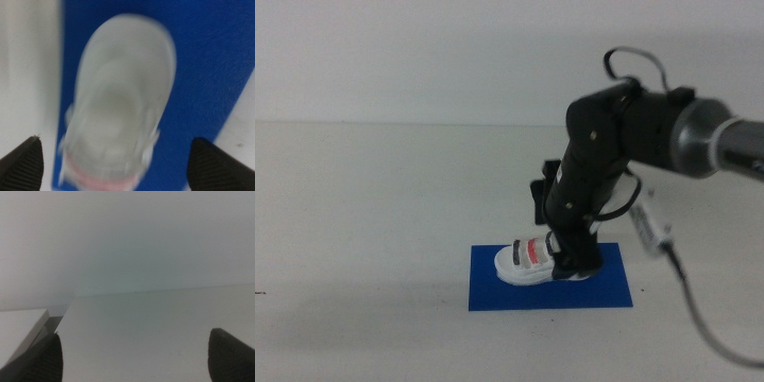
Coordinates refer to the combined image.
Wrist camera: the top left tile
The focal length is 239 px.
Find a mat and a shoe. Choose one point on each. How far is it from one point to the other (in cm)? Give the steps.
Mat: pixel (207, 63), depth: about 13.2 cm
Shoe: pixel (116, 100), depth: about 15.2 cm
Gap across the image: about 5.2 cm
Depth gap = 15.2 - 13.2 = 2.0 cm
Distance = sqrt(gap across the image^2 + depth gap^2) = sqrt(5.2^2 + 2.0^2) = 5.6 cm
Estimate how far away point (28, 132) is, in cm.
18.4
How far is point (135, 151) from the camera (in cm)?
16.6
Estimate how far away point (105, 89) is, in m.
0.151
